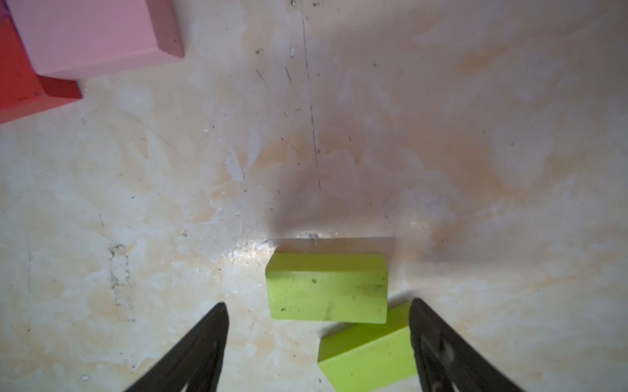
Estimate, in the real 3D scene, the distance from the pink block near (83, 38) to the lime green block near (321, 287). Roughly 14.7cm in a straight line.
